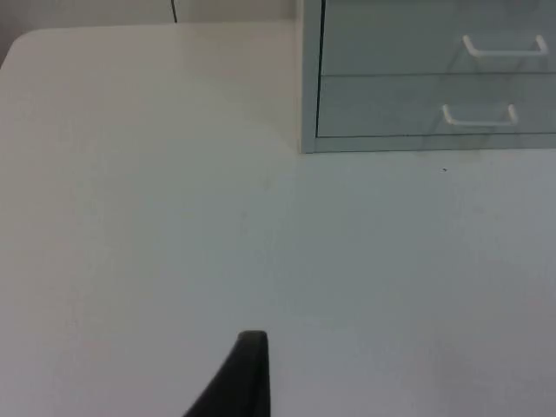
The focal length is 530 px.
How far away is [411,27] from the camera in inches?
18.07

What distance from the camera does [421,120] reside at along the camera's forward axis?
0.54 m

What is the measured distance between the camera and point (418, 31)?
46.2 centimetres

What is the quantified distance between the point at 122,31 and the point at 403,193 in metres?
0.46

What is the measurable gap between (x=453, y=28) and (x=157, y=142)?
1.055 ft

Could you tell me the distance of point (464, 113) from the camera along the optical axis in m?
0.54

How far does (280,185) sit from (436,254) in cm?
16.8

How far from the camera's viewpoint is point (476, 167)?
1.829 ft

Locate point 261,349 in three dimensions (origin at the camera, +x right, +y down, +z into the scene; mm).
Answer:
(-4, 26, 107)

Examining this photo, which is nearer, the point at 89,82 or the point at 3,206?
the point at 3,206

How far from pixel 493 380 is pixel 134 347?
28.1cm

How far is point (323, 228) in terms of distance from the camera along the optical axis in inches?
20.00

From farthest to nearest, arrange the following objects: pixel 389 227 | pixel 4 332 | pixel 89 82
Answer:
pixel 89 82 → pixel 389 227 → pixel 4 332

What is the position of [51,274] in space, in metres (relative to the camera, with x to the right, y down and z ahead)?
(-0.204, 0.051, 0.478)

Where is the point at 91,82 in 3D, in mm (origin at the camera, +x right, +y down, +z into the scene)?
(-234, -168, 662)

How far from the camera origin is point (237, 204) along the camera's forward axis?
0.53 m

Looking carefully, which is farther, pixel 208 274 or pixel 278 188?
pixel 278 188

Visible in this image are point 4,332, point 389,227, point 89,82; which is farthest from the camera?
point 89,82

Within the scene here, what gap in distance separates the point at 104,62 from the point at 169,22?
0.12 m

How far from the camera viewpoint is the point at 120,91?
0.65 metres

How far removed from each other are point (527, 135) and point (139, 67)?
465 millimetres

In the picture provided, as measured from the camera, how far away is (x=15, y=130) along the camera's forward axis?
0.60 meters
